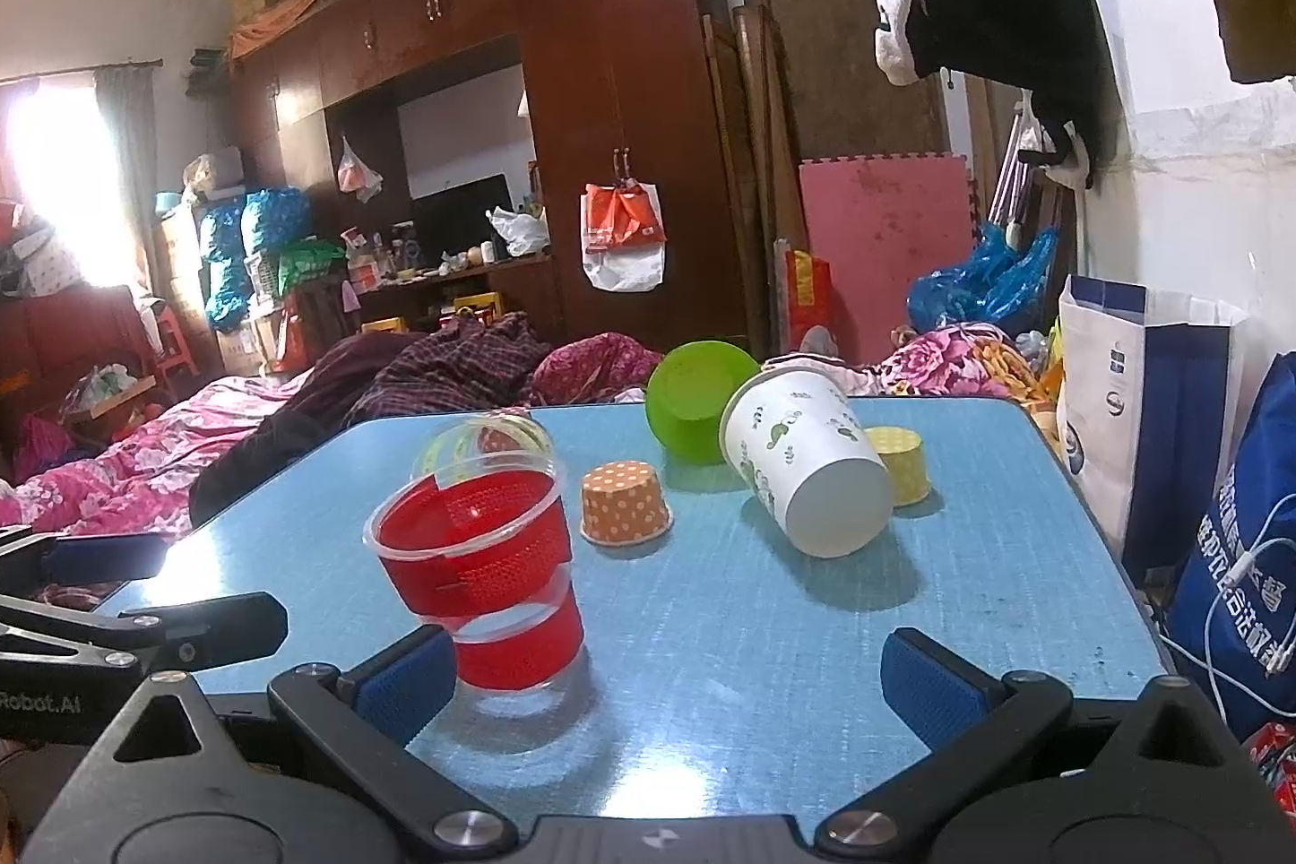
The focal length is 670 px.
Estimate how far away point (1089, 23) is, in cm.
86.2
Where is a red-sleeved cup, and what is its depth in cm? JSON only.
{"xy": [482, 584], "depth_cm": 19.6}
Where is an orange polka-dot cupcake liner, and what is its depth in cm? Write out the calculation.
Pixel: (626, 504)
Edge pixels: (581, 504), (667, 504)
Span in pixels = 667 − 581 = 86 px
True span ≈ 4.1 cm
Depth = focal length × true span / span in pixels = 670 × 4.1 / 86 = 31.9 cm
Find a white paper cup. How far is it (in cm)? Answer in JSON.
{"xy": [809, 472], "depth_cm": 26.2}
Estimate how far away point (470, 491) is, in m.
0.238
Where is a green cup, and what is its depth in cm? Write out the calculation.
Pixel: (697, 401)
Edge pixels: (673, 456), (716, 340)
Span in pixels = √((716 − 673)² + (456 − 340)²) = 124 px
True span ≈ 7.2 cm
Depth = focal length × true span / span in pixels = 670 × 7.2 / 124 = 38.9 cm
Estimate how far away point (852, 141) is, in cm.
249.8
